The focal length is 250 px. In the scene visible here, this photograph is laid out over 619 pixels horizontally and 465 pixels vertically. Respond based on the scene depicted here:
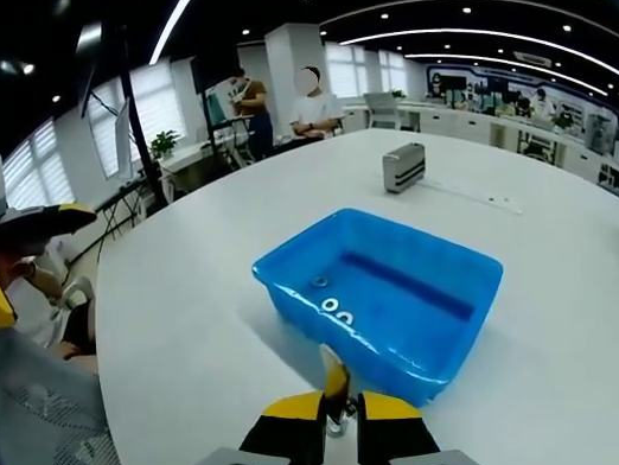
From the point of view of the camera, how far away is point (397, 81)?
4.939m

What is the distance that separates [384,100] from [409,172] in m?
2.418

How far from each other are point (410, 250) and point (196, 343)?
0.218m

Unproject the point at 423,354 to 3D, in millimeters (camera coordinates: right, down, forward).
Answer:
(83, 88, 154)

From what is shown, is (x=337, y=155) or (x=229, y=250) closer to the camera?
(x=229, y=250)

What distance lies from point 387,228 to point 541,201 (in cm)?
38.7

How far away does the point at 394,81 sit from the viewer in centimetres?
489.3

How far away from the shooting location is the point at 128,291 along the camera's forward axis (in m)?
0.306

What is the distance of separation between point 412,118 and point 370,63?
3157 mm

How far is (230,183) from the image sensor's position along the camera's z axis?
0.638 meters

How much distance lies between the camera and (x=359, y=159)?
2.005 feet

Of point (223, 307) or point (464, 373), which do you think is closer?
point (464, 373)

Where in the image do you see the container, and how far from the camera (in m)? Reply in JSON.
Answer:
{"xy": [433, 324], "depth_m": 0.174}

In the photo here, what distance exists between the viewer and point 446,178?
0.443 m

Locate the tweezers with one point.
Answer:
(332, 380)

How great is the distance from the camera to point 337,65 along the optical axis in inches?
162.42

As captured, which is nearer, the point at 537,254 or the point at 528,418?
the point at 528,418

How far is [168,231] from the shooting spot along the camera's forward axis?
0.455 metres

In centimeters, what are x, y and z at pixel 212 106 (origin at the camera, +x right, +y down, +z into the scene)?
(-70.8, -92.3, 154.8)
